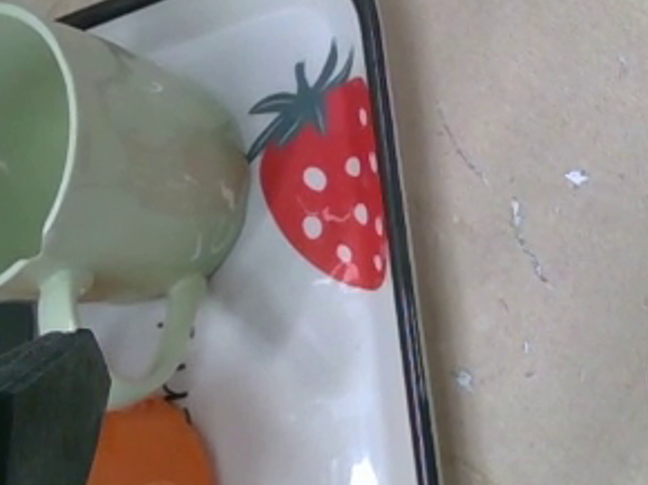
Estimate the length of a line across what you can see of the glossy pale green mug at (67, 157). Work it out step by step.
Actual span ≈ 8.3 cm
Opposite edges: (0, 298), (120, 48)
Apparent span = √((120 − 0)² + (298 − 48)²) = 277 px
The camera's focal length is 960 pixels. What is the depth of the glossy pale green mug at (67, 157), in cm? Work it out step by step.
Distance from the camera = focal length × actual span ÷ apparent span = 960 × 8.3 ÷ 277 = 28.8 cm
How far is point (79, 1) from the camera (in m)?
0.40
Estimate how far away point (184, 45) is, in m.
0.36
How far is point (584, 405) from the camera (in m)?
0.28
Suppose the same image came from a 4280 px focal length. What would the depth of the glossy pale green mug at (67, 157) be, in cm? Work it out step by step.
Distance from the camera = focal length × actual span ÷ apparent span = 4280 × 8.3 ÷ 277 = 128.2 cm
